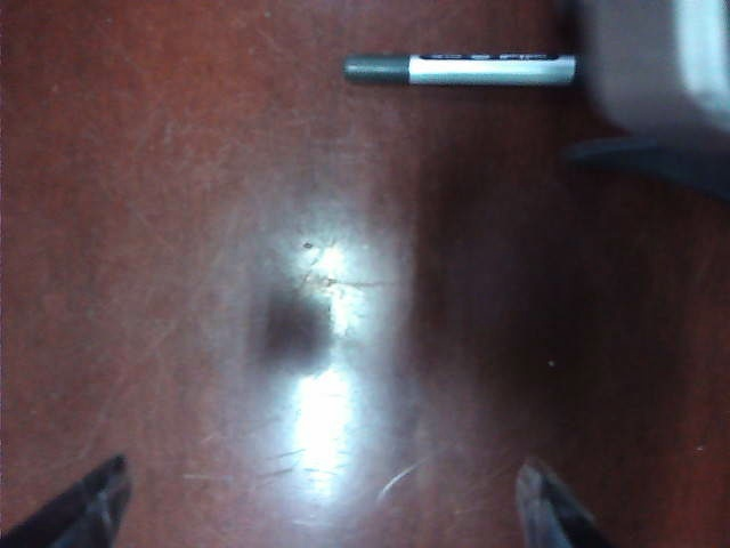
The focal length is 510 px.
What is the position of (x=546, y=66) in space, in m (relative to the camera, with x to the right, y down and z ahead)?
(0.059, -0.071, 0.175)

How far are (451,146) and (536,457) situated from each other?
0.392 ft

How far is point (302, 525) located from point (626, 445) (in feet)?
0.415

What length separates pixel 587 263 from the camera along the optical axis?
0.188 m

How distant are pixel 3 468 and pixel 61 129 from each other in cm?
13.8

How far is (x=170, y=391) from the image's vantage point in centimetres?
20.2

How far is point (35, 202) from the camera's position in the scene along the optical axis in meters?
0.200

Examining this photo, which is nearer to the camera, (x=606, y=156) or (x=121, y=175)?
(x=606, y=156)

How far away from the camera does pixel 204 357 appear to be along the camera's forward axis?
0.658ft

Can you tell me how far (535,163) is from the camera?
0.186 m

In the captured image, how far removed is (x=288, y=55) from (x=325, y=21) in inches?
0.71

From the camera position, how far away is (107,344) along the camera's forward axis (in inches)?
7.98

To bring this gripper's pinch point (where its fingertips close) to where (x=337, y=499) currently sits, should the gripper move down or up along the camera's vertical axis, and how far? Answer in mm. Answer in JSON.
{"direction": "down", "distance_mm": 43}

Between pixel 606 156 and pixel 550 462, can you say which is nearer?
pixel 606 156

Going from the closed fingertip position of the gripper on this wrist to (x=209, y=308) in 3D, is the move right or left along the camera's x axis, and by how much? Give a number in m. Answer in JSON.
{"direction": "left", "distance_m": 0.052}

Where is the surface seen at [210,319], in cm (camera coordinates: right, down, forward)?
(-6.3, 1.6, 19.9)

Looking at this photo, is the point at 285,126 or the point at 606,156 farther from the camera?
the point at 285,126

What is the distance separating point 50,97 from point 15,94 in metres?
0.015

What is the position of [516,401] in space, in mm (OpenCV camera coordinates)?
(53, 47, 193)

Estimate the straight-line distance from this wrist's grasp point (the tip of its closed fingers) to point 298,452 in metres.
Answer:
0.092

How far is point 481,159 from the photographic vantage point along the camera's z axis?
18.8 centimetres

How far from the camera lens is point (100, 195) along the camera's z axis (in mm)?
199

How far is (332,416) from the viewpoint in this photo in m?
0.199

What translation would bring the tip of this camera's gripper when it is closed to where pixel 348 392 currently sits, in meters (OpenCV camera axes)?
(0.001, 0.000, 0.084)
